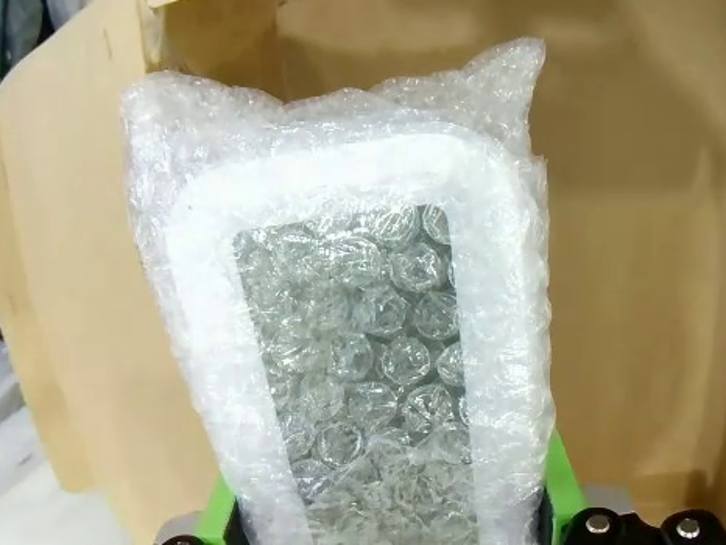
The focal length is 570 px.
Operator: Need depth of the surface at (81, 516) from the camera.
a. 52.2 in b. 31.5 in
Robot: a. 52.2 in
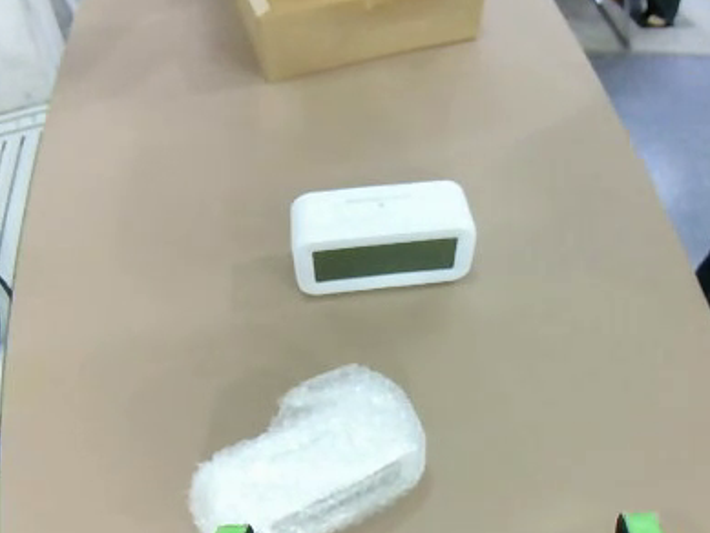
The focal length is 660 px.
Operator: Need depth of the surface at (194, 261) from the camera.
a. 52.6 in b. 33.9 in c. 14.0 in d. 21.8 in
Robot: d. 21.8 in
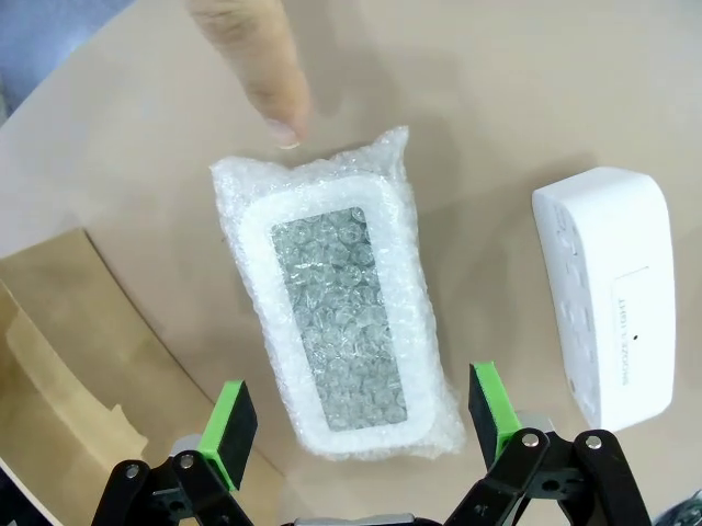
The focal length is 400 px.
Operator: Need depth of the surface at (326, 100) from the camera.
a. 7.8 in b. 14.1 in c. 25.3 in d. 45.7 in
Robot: a. 7.8 in
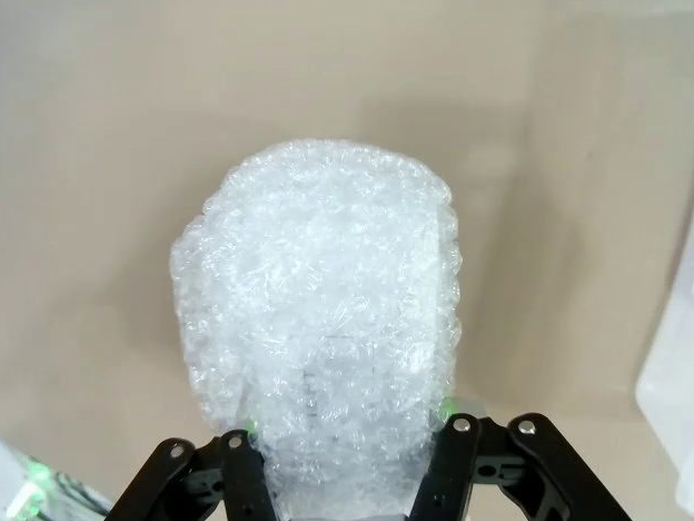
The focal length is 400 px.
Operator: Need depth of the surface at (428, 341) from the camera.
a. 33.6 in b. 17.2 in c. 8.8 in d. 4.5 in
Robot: d. 4.5 in
